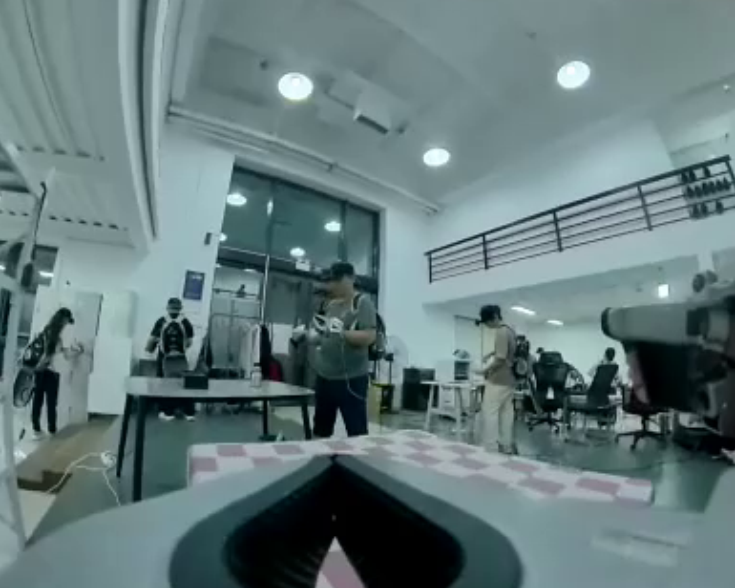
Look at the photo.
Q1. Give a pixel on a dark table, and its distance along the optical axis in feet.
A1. 210,394, 4.5 ft

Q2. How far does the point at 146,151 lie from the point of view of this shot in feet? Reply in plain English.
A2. I'd say 6.5 ft.

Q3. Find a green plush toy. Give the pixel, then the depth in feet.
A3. I can't spot any green plush toy.

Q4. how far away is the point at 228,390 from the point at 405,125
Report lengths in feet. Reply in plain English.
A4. My estimate is 18.6 ft.

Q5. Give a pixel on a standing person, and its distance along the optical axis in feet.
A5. 344,344, 6.2 ft

